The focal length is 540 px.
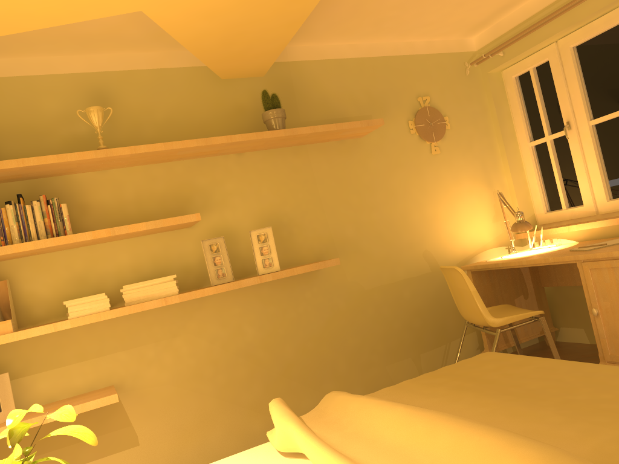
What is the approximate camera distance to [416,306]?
3.68 m

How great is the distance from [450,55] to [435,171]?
0.94m

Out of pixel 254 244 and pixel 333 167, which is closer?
pixel 254 244

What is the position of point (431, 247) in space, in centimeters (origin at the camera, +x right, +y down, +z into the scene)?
(87, 11, 380)

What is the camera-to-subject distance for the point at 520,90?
4.07 m

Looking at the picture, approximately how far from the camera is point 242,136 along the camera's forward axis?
119 inches

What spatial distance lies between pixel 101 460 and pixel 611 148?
359 cm

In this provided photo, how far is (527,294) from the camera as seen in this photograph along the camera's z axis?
152 inches

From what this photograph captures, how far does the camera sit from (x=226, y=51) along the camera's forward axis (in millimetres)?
2776

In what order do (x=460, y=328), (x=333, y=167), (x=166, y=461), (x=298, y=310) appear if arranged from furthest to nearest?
(x=460, y=328) > (x=333, y=167) > (x=298, y=310) > (x=166, y=461)

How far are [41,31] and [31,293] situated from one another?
1.33 m

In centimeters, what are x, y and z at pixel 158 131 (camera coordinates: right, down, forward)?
(-88, -59, 313)

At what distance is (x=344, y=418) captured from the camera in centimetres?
193

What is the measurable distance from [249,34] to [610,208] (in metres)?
2.60

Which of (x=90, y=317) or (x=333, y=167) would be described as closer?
(x=90, y=317)

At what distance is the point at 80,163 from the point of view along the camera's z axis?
272 cm

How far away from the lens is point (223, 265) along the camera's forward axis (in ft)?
9.91

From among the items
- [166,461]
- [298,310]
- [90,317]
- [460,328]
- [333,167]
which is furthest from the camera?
[460,328]

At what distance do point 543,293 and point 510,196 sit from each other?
77cm

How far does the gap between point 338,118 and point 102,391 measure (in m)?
2.20

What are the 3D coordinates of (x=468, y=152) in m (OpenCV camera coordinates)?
(1.19, -0.60, 4.03)

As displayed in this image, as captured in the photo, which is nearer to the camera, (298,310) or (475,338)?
(298,310)

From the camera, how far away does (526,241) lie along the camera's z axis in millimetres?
4083
